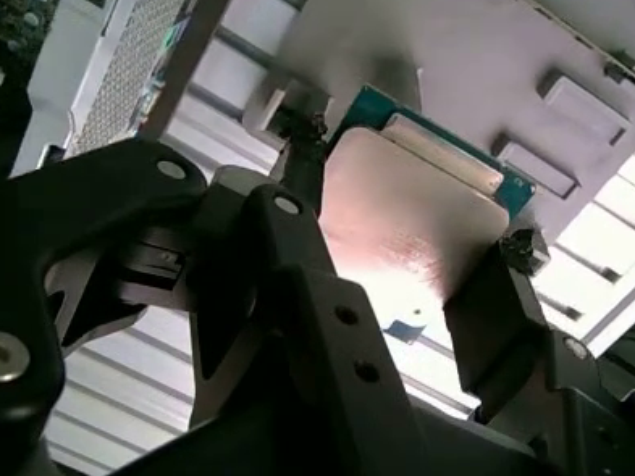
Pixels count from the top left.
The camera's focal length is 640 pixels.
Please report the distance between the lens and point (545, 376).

approx. 10.7 centimeters

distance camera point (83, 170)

approx. 9.8 centimeters

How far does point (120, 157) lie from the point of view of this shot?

approx. 10.6 centimeters

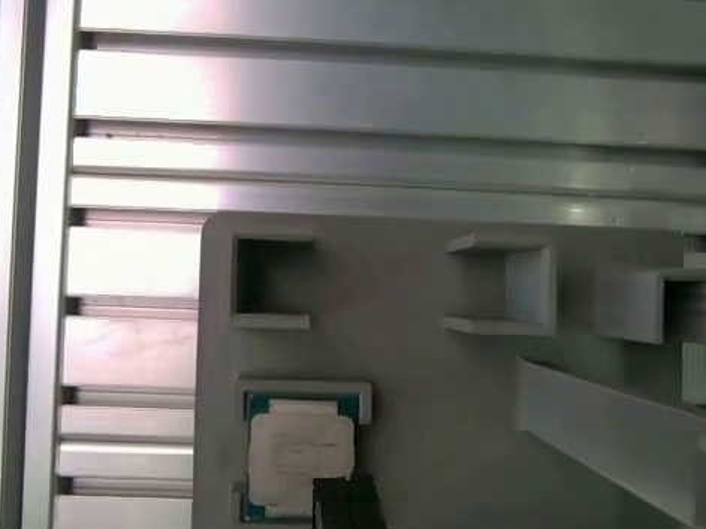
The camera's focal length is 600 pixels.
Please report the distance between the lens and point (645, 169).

approx. 28.7 centimeters

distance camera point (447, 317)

approx. 26.0 centimeters

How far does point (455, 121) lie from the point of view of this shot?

approx. 27.7 centimeters

